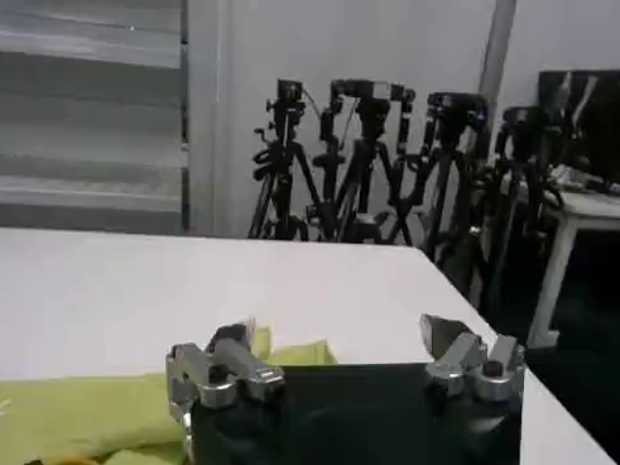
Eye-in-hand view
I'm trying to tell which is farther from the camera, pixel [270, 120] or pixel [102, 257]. pixel [270, 120]
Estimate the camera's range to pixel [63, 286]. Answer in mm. 513 millimetres
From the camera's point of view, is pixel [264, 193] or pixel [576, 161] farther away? pixel [576, 161]
